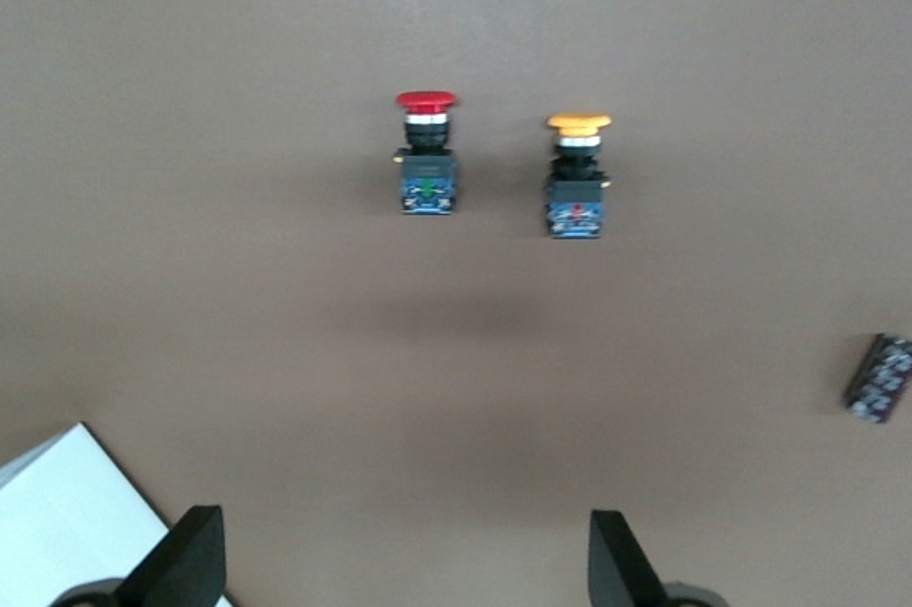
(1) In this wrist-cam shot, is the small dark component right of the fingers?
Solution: Yes
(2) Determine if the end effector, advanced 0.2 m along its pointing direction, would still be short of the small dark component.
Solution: Yes
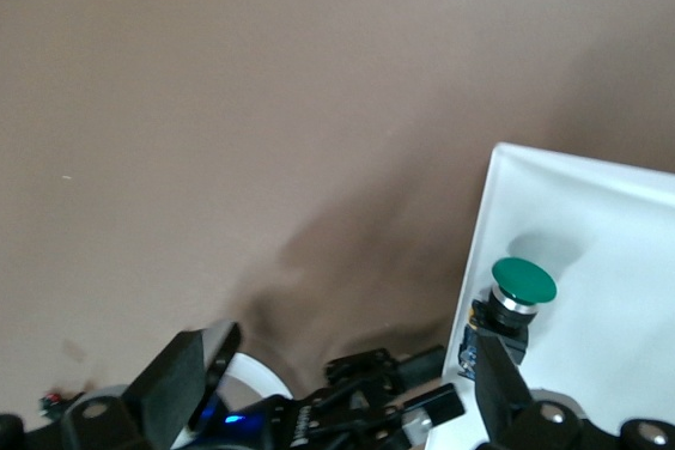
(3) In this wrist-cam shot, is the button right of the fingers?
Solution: Yes
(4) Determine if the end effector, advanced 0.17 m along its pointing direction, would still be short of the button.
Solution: No
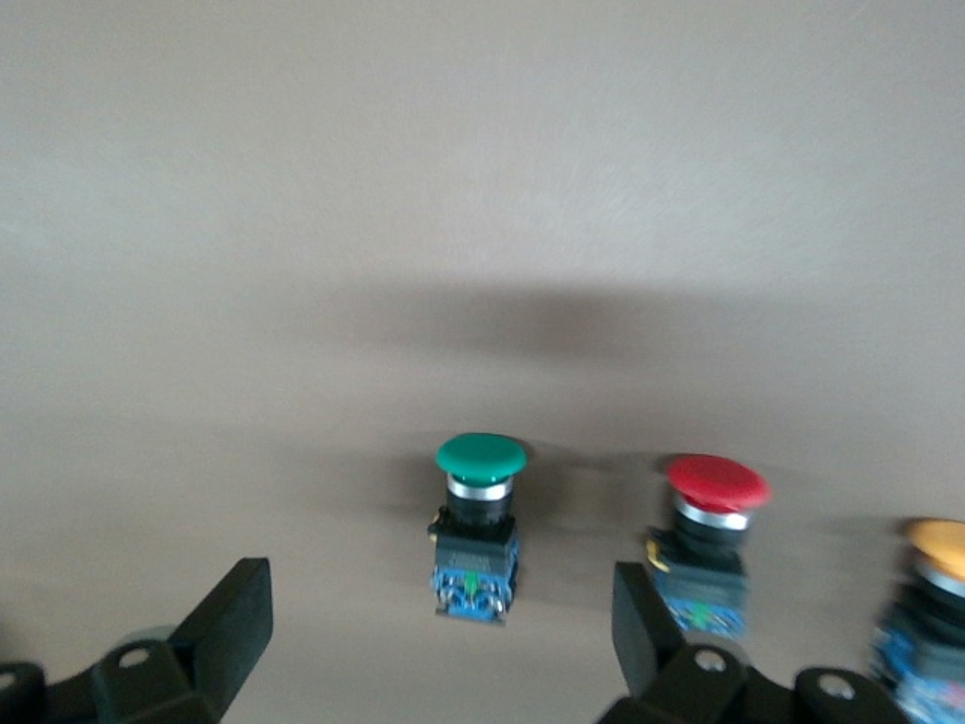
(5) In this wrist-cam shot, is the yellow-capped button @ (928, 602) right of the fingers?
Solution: Yes
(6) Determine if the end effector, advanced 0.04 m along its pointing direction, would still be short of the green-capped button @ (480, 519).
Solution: Yes
